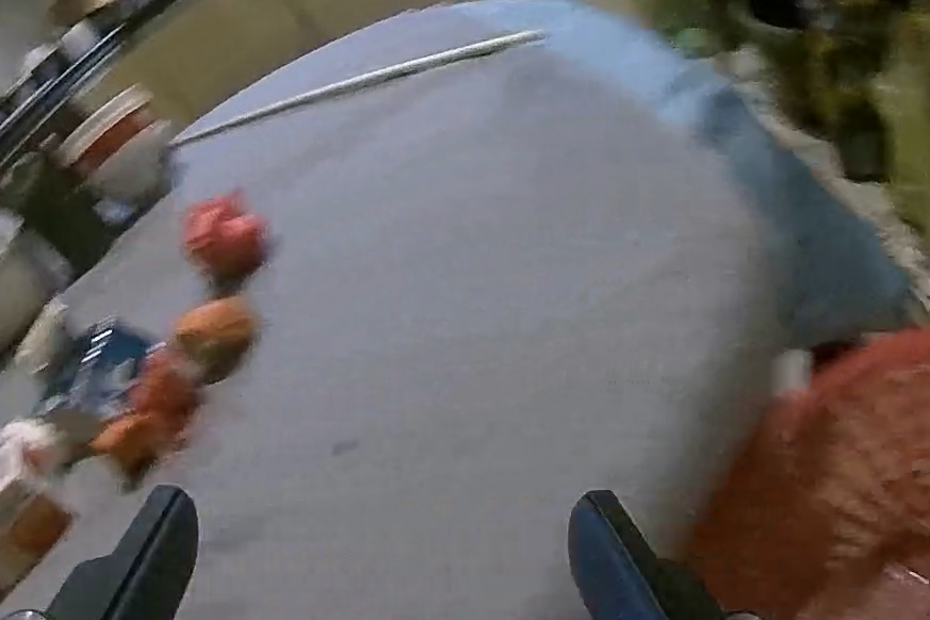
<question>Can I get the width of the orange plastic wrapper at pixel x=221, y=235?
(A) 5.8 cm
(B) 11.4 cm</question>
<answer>A</answer>
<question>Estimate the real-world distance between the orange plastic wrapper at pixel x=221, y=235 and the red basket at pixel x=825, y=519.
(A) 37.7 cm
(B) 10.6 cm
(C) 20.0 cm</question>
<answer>A</answer>
